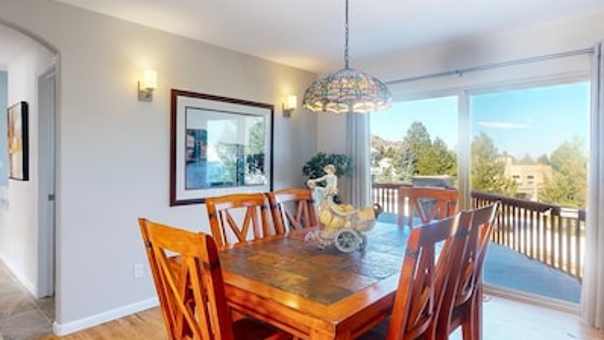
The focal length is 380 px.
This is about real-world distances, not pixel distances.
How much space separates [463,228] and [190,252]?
1.16 meters

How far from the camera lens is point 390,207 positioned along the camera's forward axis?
453cm

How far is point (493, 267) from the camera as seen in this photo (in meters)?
3.79

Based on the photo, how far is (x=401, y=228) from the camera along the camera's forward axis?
2.94m

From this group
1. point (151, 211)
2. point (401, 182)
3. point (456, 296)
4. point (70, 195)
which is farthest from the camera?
point (401, 182)

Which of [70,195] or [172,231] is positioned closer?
[172,231]

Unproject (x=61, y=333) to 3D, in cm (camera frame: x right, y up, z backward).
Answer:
(-176, -119, -277)

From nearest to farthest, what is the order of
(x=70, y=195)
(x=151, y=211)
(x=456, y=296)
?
(x=456, y=296) → (x=70, y=195) → (x=151, y=211)

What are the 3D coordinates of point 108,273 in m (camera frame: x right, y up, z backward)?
(-1.57, -0.84, -3.07)

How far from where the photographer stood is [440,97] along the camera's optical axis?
156 inches

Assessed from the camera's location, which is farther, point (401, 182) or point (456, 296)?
point (401, 182)

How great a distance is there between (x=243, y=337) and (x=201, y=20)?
8.23 ft

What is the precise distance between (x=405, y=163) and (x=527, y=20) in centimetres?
175

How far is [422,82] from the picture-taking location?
3999 mm

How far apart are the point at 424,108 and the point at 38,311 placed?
4113 millimetres

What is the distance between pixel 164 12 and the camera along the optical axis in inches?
116

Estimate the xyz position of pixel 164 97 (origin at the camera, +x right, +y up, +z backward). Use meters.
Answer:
(-1.25, 0.66, -3.38)

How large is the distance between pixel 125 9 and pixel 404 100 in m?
2.88

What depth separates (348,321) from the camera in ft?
4.39

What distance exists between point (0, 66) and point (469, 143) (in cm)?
558

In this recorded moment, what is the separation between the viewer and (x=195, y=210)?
366 cm

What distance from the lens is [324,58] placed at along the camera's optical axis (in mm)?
4353

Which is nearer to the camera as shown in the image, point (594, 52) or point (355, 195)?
point (594, 52)
